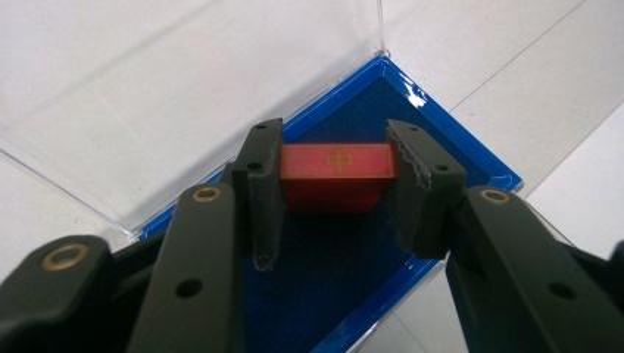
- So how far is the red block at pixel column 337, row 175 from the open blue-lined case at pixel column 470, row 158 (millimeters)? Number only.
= 80
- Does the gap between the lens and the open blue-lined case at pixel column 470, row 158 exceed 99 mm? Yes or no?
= yes
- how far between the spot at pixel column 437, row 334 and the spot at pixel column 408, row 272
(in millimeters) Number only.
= 30
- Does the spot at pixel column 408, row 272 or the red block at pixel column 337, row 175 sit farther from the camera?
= spot at pixel column 408, row 272
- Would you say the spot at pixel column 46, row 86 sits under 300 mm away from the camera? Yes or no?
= yes
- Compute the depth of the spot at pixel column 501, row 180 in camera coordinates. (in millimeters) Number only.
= 130
